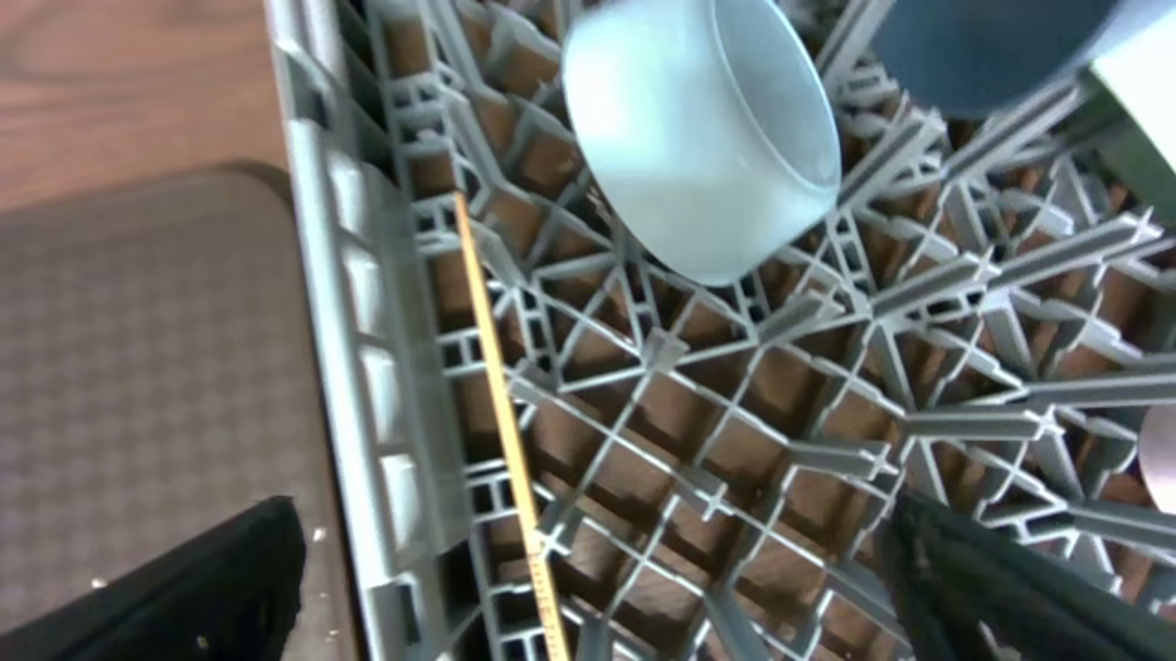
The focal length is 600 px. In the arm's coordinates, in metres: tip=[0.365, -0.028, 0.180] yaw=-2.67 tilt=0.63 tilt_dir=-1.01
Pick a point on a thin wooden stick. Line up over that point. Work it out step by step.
Thin wooden stick: at (506, 441)
Spot straight below the gripper: (609, 483)
Gap right in the image ≈ -0.045 m
Gap up in the image ≈ 0.020 m
Image right, in the arm's axes = (cos(yaw), sin(yaw)) = (cos(-2.67), sin(-2.67)) = (-0.891, -0.454)
Image up, in the arm's axes = (-sin(yaw), cos(yaw)) = (0.454, -0.891)
Move = gap right * image right + gap up * image up = -0.045 * (-0.891, -0.454) + 0.020 * (0.454, -0.891) = (0.049, 0.003) m
New position = tip + move = (0.365, -0.028) + (0.049, 0.003) = (0.414, -0.025) m
Length of the move = sqrt(0.049^2 + 0.003^2) = 0.049 m
Lined up before moving (within 0.02 m)? 0.049 >= 0.02, so no
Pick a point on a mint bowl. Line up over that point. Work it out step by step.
Mint bowl: at (708, 136)
Spot straight below the gripper: (609, 483)
Gap right in the image ≈ 0.034 m
Gap up in the image ≈ 0.112 m
Image right, in the arm's axes = (cos(yaw), sin(yaw)) = (cos(-2.67), sin(-2.67)) = (-0.891, -0.454)
Image up, in the arm's axes = (-sin(yaw), cos(yaw)) = (0.454, -0.891)
Move = gap right * image right + gap up * image up = 0.034 * (-0.891, -0.454) + 0.112 * (0.454, -0.891) = (0.021, -0.115) m
New position = tip + move = (0.365, -0.028) + (0.021, -0.115) = (0.386, -0.143) m
Length of the move = sqrt(0.021^2 + (-0.115)^2) = 0.117 m
Lined up before moving (within 0.02 m)? 0.117 >= 0.02, so no
